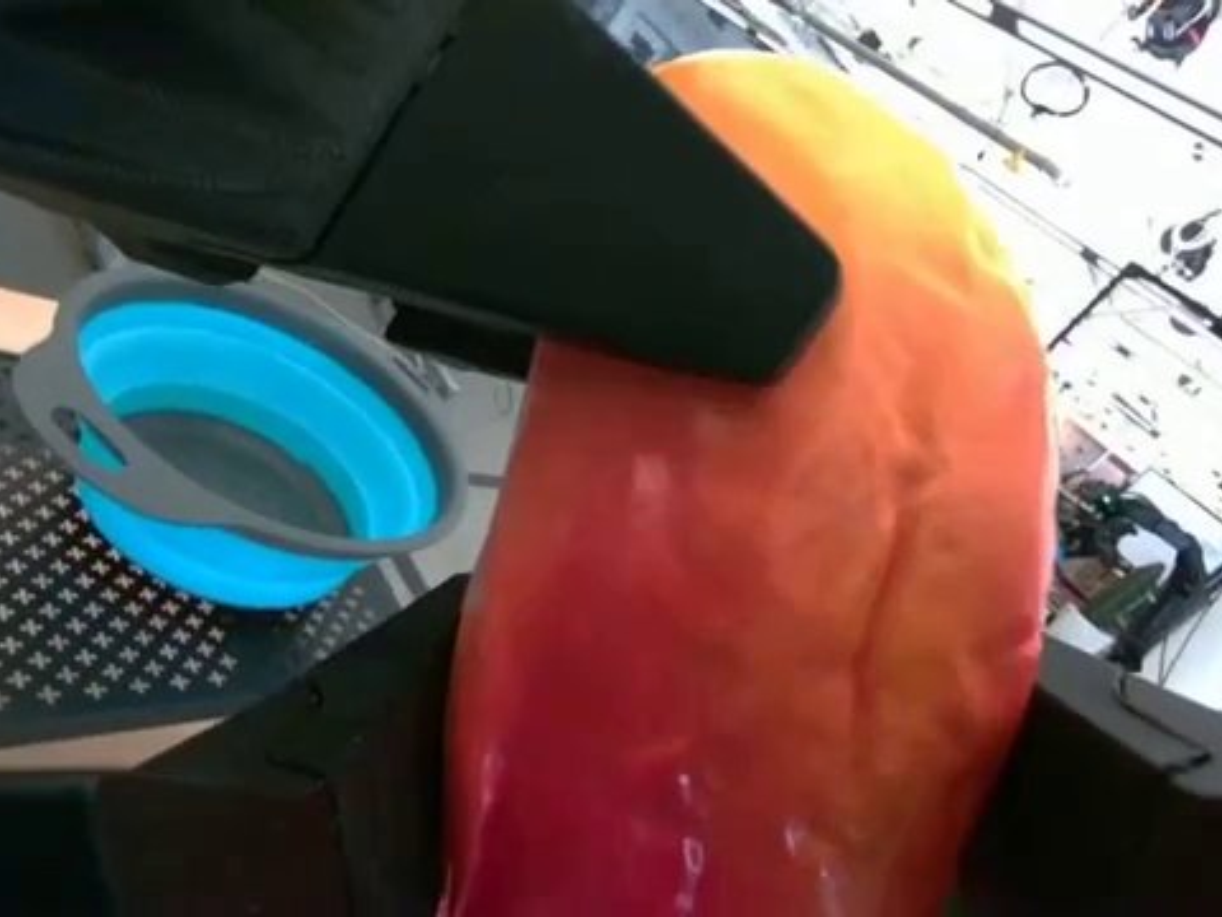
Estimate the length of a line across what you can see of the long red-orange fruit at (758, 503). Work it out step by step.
Actual size ~ 4.6 cm
Endpoints: (509, 474), (1050, 538)
Size in the image = sqrt((1050 - 509)**2 + (538 - 474)**2) = 545 px
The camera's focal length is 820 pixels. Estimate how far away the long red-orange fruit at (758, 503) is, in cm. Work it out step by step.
Depth = focal length * actual size / size in the image = 820 * 4.6 / 545 = 6.9 cm
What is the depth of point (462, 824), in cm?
7.3
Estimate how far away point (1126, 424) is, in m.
2.986
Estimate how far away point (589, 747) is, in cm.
6.9
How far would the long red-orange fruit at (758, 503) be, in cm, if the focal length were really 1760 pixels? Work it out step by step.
Depth = focal length * actual size / size in the image = 1760 * 4.6 / 545 = 14.9 cm
